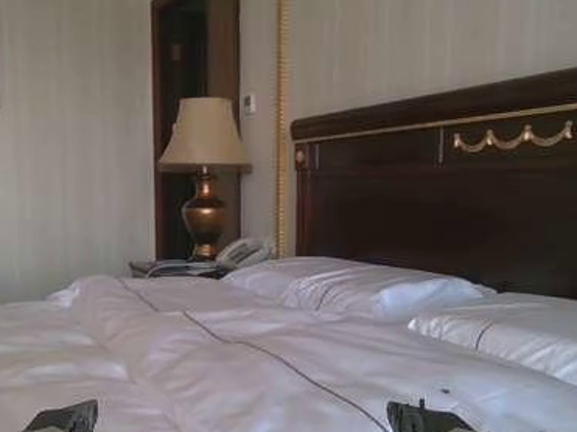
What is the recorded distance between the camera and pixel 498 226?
1.699 meters

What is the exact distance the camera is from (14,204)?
3.563m

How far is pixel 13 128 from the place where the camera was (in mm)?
3549

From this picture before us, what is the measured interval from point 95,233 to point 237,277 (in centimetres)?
210.1

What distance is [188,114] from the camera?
272.3 centimetres

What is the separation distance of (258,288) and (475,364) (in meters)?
1.131

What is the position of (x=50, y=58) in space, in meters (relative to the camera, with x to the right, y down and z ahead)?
(-1.452, -0.966, 3.662)

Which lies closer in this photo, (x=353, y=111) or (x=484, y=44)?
(x=484, y=44)

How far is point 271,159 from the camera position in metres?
2.764

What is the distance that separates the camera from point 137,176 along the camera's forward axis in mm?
3982

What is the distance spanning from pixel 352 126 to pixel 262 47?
2.798 feet

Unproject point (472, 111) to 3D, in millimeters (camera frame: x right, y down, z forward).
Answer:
(491, -280, 1754)

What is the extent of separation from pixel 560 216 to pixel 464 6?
0.687m

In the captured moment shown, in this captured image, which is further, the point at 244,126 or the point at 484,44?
the point at 244,126

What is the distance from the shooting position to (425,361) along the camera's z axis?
2.866 ft

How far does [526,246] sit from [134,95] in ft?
9.690

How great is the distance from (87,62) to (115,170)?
2.245 ft

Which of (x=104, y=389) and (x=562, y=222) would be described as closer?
(x=104, y=389)

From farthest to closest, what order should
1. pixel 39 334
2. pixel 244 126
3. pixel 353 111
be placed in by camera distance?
1. pixel 244 126
2. pixel 353 111
3. pixel 39 334

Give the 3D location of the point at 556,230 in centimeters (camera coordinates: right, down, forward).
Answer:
(64.0, 4.0, 155.6)

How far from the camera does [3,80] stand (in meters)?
3.515

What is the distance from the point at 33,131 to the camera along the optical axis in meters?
3.613

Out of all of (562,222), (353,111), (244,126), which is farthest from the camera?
(244,126)
